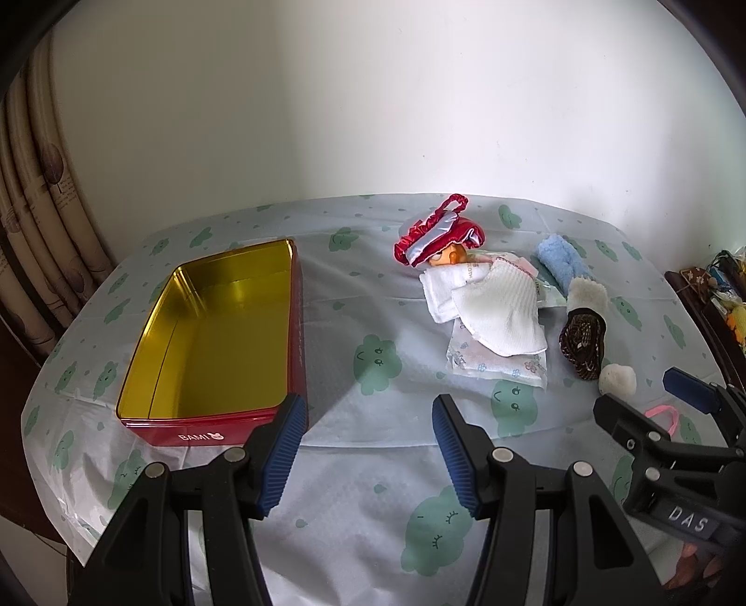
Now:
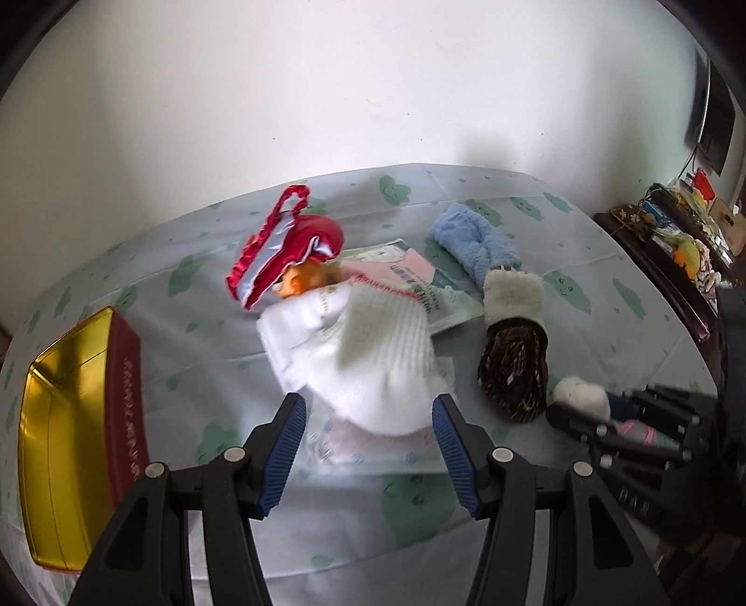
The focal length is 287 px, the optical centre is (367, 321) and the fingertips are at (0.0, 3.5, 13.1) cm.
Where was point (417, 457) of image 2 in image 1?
[520, 374]
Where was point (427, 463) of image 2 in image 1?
[526, 378]
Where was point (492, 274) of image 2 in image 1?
[574, 280]
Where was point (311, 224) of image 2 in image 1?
[468, 222]
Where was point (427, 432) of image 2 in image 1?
[527, 360]
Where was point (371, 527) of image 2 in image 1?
[483, 416]
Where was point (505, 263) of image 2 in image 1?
[584, 276]
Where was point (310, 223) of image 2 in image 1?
[467, 221]
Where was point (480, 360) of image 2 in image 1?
[561, 330]
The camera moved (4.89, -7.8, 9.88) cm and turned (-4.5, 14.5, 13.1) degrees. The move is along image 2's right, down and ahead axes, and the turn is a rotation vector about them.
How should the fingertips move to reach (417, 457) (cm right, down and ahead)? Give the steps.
In image 1: (520, 374)
Lens distortion: too large to triangulate
Depth ≈ 15.5 cm
Right of the camera ≈ 3.0 cm
Down from the camera ≈ 8.1 cm
Offset = (right, down, depth) - fingertips = (3.0, 8.1, 15.5) - (0.0, 3.5, 13.1) = (3.0, 4.6, 2.4) cm
Would closing now pinch that exact spot? no
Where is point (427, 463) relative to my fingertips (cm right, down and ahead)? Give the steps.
In image 1: (526, 378)
Lens distortion: too large to triangulate
Depth ≈ 15.2 cm
Right of the camera ≈ 3.5 cm
Down from the camera ≈ 8.4 cm
Offset = (right, down, depth) - fingertips = (3.5, 8.4, 15.2) - (0.0, 3.5, 13.1) = (3.5, 4.9, 2.1) cm
Would closing now pinch that exact spot? no
